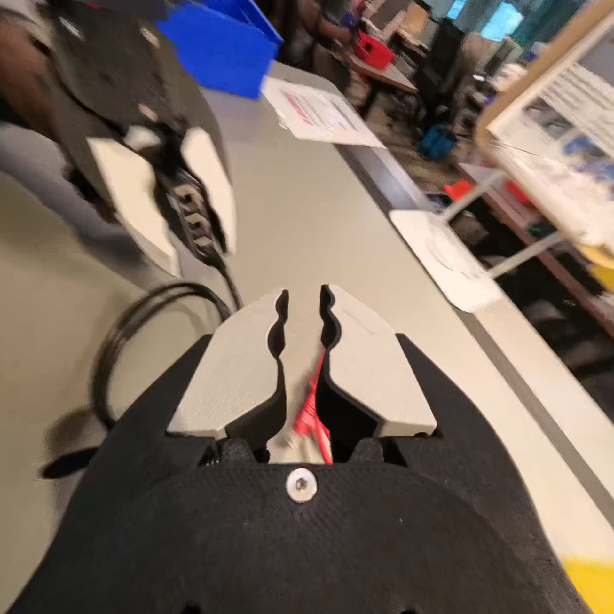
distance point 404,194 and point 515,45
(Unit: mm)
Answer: 3706 mm.
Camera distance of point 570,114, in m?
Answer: 0.373 m.
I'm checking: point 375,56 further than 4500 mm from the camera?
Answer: No.
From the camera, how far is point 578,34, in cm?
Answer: 36.5 cm.
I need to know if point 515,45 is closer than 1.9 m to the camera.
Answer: No.
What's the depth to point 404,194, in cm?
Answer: 57.2 cm.
